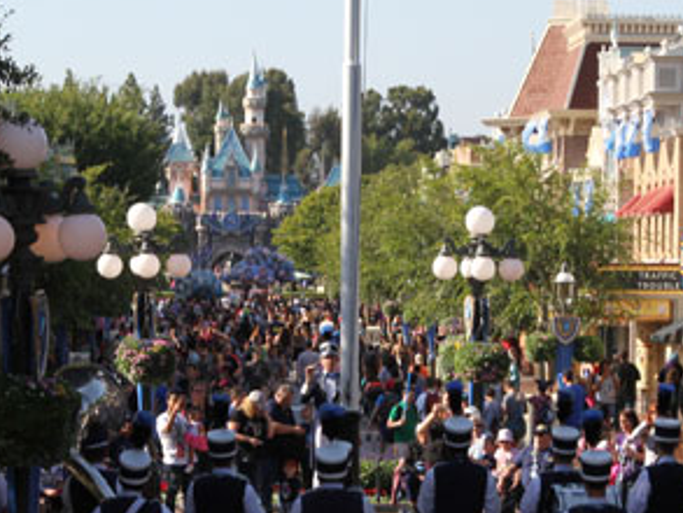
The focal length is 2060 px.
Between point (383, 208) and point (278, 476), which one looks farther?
point (383, 208)

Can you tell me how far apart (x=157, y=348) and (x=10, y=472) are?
8.41 meters

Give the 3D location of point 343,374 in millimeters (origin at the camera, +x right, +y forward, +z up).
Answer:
(26, 23031, -1315)

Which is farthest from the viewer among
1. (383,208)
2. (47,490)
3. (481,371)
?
(383,208)

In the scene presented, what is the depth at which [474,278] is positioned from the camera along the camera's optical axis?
25.6 meters

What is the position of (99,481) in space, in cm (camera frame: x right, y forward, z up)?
(-155, 1321, -144)

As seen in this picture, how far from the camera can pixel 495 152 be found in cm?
4963

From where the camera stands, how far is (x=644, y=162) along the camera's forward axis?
55.7 meters

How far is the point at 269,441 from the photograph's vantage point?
20233mm

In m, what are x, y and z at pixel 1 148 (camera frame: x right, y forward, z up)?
(-2.23, 13.53, 0.71)

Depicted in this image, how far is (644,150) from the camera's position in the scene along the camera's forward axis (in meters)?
54.7

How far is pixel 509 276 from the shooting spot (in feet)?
86.7

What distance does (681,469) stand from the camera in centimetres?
1369

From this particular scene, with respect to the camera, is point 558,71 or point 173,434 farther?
point 558,71

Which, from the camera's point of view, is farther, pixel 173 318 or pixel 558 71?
pixel 558 71

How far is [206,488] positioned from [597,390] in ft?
69.0

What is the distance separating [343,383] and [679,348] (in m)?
26.8

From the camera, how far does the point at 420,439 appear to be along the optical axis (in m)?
21.4

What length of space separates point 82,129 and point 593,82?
17.4 metres

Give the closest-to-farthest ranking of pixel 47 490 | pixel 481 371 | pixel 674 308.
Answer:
pixel 47 490
pixel 481 371
pixel 674 308

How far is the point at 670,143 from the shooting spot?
5193 centimetres

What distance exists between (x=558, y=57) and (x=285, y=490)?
60.0 meters

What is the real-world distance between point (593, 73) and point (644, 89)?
17.2m
